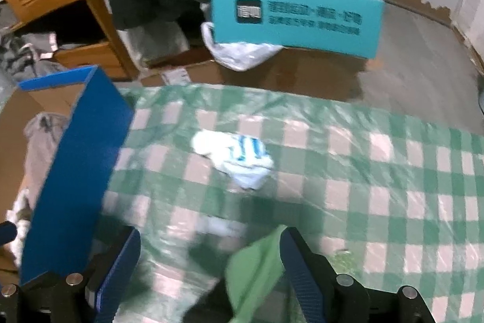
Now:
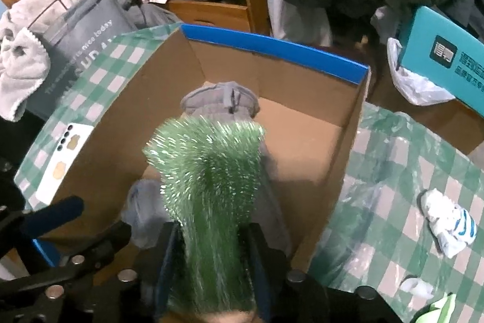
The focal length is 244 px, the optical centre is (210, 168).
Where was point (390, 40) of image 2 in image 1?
[203, 25]
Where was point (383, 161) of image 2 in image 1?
[156, 126]
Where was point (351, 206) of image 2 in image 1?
[130, 170]
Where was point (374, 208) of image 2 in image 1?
[144, 165]
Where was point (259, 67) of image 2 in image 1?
[61, 94]
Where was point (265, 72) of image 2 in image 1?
[66, 97]
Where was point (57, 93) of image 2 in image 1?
out of view
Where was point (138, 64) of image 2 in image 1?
hidden
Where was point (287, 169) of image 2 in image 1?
hidden
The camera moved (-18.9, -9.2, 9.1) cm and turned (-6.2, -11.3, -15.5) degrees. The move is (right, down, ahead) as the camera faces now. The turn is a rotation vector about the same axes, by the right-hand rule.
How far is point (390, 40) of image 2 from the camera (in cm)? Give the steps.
In image 1: (203, 25)
Lens distortion: too large to triangulate
Depth by eye ≈ 32.8 cm
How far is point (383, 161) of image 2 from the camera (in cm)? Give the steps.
In image 1: (156, 126)
Lens distortion: too large to triangulate
Depth by eye ≈ 23.2 cm
